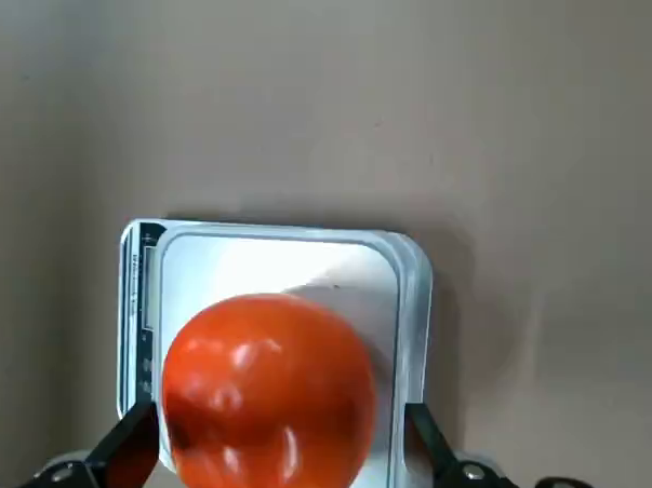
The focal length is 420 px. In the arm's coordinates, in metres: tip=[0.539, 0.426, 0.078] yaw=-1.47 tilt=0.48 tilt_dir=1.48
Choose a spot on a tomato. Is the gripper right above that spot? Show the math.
Tomato: pixel (268, 393)
Spot straight below the gripper: (284, 407)
Offset right in the picture ≈ 0.005 m, after correcting for the viewing angle (in raw pixels, the point is left of the landing spot)
Offset up in the picture ≈ 0.013 m
Picture right, in the arm's axes = (cos(yaw), sin(yaw)) = (cos(-1.47), sin(-1.47)) = (0.101, -0.995)
Picture up, in the arm's axes = (-sin(yaw), cos(yaw)) = (0.995, 0.101)
Move = offset right × picture right + offset up × picture up = 0.005 × (0.101, -0.995) + 0.013 × (0.995, 0.101) = (0.013, -0.004) m
New position = tip + move = (0.539, 0.426) + (0.013, -0.004) = (0.552, 0.422) m
Length of the move = √(0.013² + (-0.004)²) = 0.014 m
Lined up (within 0.02 m)? 0.014 < 0.02, so yes
